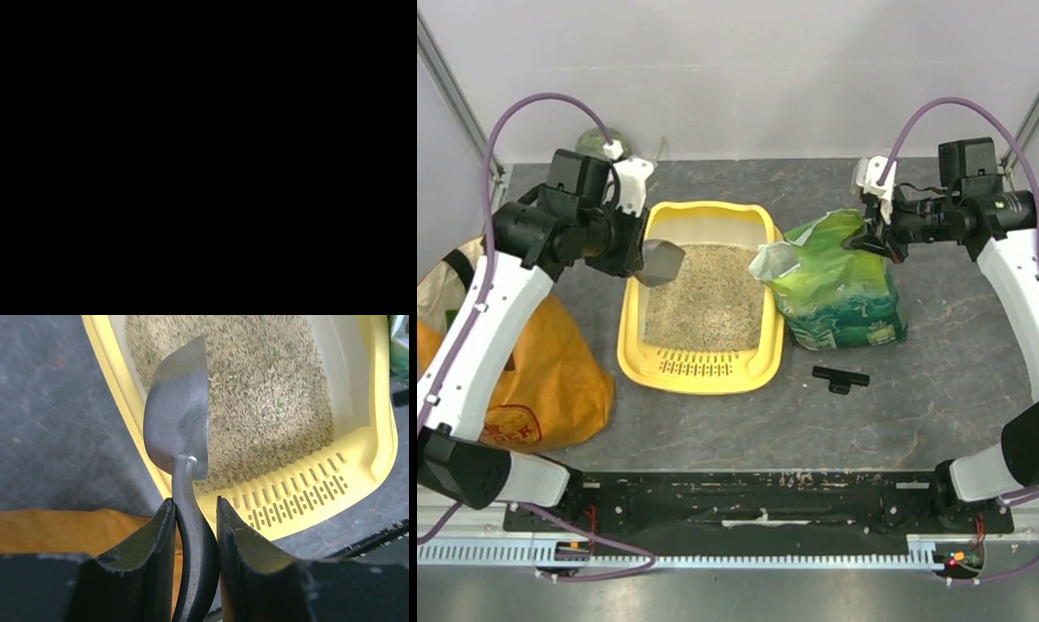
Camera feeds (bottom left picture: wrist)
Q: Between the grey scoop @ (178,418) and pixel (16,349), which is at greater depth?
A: Pixel (16,349)
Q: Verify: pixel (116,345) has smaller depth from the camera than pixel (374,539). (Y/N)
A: Y
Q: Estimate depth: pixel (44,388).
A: 37.6 centimetres
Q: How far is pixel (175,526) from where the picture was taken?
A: 11.7 centimetres
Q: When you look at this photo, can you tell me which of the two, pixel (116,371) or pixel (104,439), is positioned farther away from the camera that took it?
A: Pixel (104,439)
